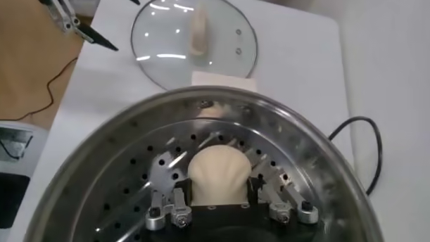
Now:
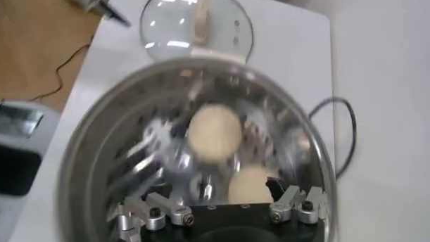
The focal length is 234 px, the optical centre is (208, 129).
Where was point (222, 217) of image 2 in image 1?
on the gripper
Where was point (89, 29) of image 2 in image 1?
[79, 40]
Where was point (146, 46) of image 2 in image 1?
[140, 59]
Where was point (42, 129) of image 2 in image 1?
[31, 152]
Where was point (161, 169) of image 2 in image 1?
hidden
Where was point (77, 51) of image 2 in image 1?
[67, 64]
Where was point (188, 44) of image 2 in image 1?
[185, 56]
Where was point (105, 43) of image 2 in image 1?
[92, 61]
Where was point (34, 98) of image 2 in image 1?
[24, 115]
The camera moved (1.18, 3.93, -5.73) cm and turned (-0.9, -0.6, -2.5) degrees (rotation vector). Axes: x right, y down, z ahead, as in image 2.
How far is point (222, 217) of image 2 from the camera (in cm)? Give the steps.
Same point in image 1: it moves with the camera, so can't triangulate
Estimated depth ≈ 15.1 cm
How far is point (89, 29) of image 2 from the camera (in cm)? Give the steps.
Same point in image 1: (79, 40)
Lens distortion: small
Corrected for the turn = (79, 40) rotated by (0.9, 0.6, 2.5) degrees = (85, 31)
Parallax in x = 85 − 89 = -4 px, too small to triangulate
Estimated depth ≈ 139.2 cm
